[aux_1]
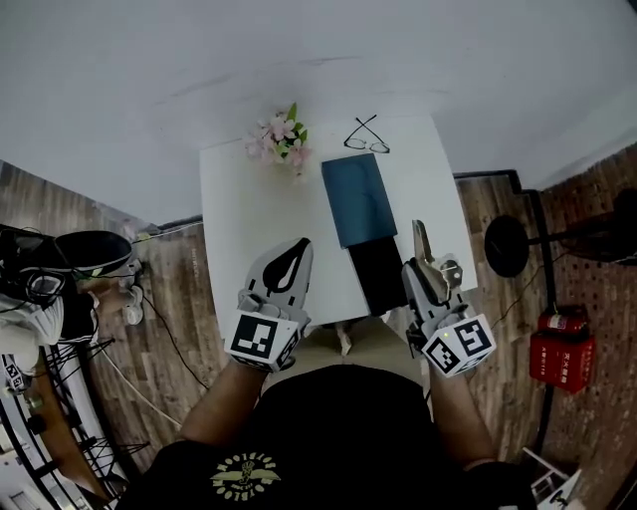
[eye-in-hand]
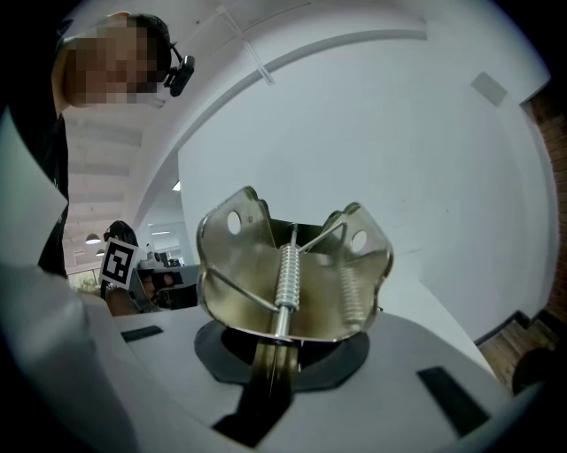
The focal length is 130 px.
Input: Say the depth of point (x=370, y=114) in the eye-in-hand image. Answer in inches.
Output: 16.8 inches.
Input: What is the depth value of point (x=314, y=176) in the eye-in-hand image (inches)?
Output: 21.7 inches.
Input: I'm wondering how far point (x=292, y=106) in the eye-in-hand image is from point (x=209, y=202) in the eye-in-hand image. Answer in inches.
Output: 30.4 inches.
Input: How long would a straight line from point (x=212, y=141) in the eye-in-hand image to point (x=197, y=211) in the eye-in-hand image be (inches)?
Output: 20.9 inches.
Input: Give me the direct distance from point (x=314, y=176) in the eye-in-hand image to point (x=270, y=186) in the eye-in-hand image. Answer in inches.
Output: 8.4 inches.
